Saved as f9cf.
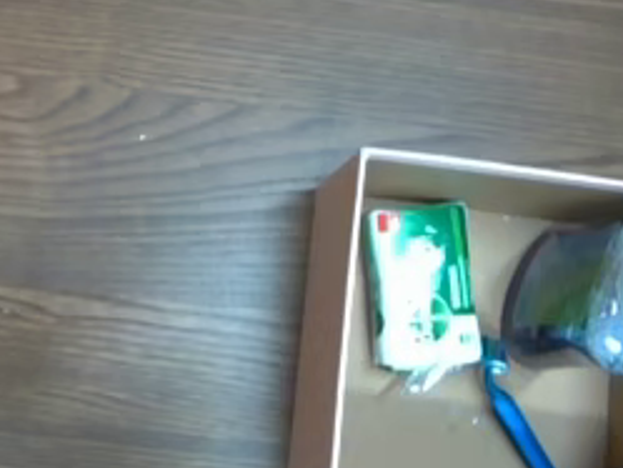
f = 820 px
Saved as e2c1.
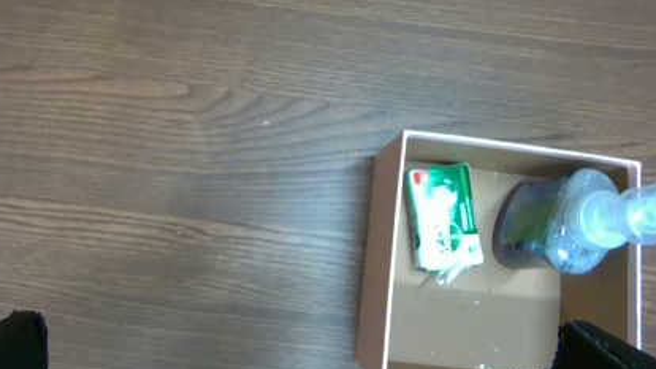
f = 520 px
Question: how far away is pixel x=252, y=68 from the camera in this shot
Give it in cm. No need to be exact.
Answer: It's about 48 centimeters away.

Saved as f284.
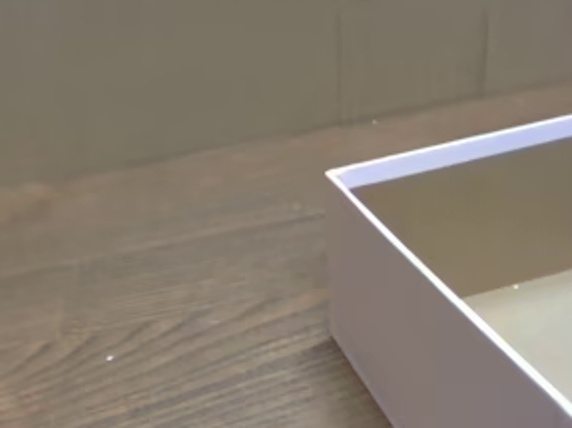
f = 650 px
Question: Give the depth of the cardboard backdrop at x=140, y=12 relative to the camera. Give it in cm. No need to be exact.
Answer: Roughly 54 centimeters.

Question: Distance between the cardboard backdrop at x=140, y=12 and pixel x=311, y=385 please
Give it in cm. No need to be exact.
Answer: Just about 36 centimeters.

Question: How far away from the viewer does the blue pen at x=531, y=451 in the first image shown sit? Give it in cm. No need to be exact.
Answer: 48 centimeters.

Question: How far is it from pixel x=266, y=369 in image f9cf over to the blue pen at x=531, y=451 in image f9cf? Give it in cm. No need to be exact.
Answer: About 15 centimeters.

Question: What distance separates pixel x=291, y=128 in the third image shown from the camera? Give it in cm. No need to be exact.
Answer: Close to 64 centimeters.

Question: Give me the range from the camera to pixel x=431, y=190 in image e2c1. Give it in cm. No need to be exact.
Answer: 45 centimeters or so.

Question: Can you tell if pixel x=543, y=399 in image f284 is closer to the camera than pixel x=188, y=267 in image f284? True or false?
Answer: true

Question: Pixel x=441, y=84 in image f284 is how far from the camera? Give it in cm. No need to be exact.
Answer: Approximately 66 centimeters.

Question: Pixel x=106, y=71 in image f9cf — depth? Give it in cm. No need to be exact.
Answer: 46 centimeters.

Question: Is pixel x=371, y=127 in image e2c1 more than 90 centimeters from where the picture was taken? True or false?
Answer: false

